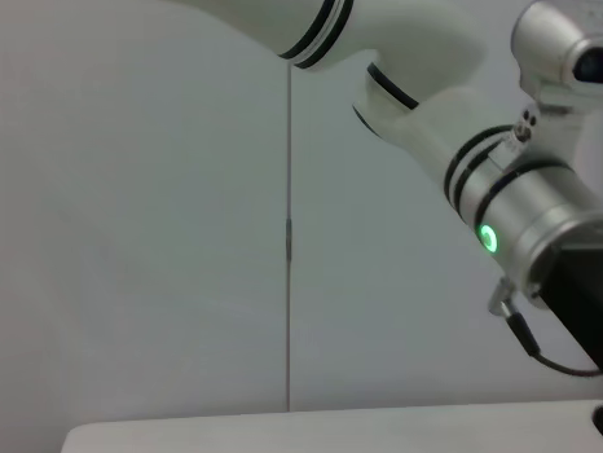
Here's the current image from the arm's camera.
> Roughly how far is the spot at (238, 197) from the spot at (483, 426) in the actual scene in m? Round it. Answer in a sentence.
I'd say 0.32 metres.
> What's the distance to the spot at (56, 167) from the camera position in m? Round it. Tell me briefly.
Roughly 0.70 metres from the viewpoint.
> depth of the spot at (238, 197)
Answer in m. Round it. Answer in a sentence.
It's about 0.74 metres away.
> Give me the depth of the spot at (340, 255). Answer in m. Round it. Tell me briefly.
0.77 metres.
